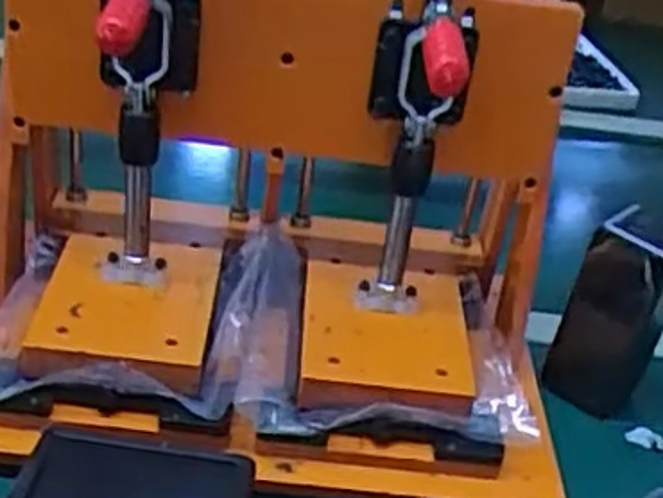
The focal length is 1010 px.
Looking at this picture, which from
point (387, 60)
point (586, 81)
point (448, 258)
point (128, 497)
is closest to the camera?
point (128, 497)

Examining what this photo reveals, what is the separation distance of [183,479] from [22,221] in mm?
289

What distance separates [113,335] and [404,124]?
212mm

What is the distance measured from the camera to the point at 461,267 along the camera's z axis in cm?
73.7

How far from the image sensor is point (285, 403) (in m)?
0.586

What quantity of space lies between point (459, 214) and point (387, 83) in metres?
0.158

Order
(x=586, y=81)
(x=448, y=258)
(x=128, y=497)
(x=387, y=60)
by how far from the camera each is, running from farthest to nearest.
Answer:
(x=586, y=81), (x=448, y=258), (x=387, y=60), (x=128, y=497)

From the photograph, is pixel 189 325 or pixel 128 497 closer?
pixel 128 497

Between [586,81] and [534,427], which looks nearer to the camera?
[534,427]

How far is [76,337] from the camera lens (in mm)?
596

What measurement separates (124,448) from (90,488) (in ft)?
0.093

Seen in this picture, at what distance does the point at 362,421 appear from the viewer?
58.7cm

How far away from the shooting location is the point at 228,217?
74.2cm

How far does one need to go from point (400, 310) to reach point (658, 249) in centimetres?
16.1

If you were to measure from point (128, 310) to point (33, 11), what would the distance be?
7.22 inches

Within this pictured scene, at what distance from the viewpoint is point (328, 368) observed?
1.963 ft

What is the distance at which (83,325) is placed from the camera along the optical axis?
1.977ft

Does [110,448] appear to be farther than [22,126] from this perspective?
No

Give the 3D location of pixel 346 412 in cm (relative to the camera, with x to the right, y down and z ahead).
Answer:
(0.9, 9.6, 58.7)

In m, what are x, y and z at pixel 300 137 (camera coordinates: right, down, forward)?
(-0.020, -0.069, 0.640)

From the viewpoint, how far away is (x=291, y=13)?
23.65 inches

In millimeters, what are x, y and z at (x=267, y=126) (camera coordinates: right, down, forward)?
(-40, -75, 637)

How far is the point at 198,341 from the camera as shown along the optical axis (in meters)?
0.601
